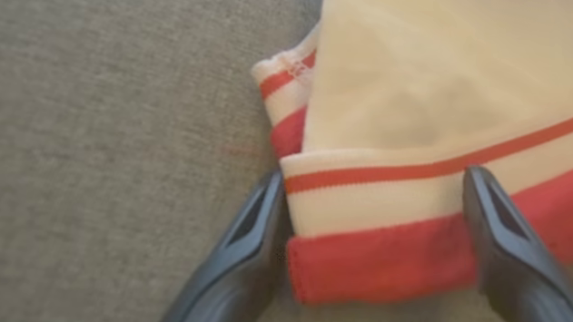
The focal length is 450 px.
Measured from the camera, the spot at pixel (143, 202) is 0.094 metres away.
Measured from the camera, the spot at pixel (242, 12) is 0.122 metres away.
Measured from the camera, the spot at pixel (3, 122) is 0.094 metres away.
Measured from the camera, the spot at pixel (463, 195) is 0.098 metres away.
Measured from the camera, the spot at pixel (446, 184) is 0.103 metres away.
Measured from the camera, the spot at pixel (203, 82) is 0.110 metres away.
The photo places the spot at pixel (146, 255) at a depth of 0.091 metres.
